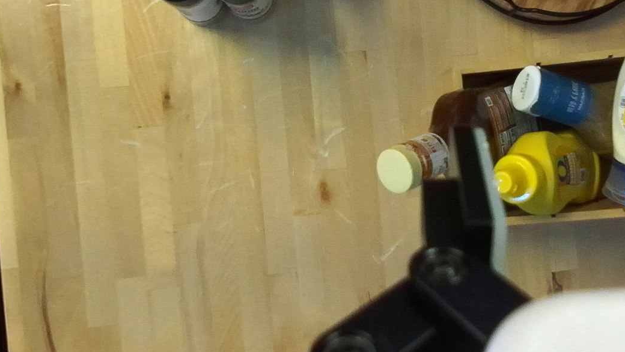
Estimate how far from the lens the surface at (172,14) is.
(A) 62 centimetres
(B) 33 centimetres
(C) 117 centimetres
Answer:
(A)
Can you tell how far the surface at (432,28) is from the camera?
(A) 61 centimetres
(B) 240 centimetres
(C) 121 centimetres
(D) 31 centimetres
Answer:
(A)
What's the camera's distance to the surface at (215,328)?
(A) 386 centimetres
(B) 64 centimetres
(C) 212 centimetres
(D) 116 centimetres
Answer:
(B)
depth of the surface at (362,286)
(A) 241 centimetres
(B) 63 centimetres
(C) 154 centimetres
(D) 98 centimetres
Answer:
(B)
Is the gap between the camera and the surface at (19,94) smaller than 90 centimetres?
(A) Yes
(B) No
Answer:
(A)
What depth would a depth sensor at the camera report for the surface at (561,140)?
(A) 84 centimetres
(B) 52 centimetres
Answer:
(B)
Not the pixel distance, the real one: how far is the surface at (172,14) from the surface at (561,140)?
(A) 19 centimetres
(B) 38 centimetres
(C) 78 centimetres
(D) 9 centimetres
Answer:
(B)
